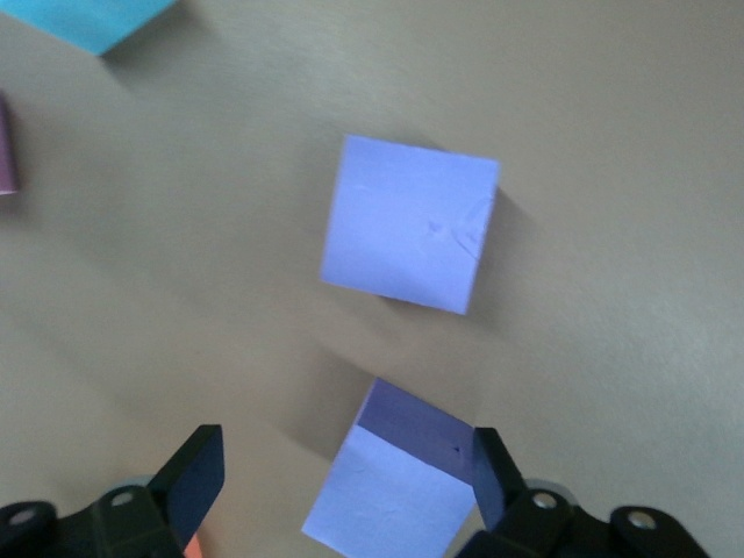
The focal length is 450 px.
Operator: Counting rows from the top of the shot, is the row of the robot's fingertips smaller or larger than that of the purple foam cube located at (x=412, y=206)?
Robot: The row number is larger for the robot's fingertips.
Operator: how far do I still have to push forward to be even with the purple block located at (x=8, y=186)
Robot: Roughly 115 mm.
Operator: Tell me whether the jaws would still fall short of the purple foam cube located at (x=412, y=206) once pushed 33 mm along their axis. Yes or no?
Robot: no
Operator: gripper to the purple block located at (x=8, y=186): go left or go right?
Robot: Pretty sure it's left.
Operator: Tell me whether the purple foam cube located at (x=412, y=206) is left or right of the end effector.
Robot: I'd say right.
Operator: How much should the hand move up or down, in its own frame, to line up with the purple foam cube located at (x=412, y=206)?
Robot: It's 91 mm up.
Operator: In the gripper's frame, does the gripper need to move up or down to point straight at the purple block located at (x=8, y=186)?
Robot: It's up in the gripper's frame.
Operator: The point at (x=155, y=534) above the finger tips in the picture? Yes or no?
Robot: No.
